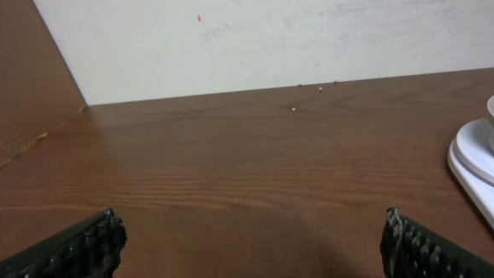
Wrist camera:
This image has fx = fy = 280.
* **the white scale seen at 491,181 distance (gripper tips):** 28.3 cm
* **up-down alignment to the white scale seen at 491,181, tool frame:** down: 8.5 cm
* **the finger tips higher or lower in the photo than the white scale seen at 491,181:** lower
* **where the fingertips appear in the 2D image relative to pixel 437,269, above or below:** above
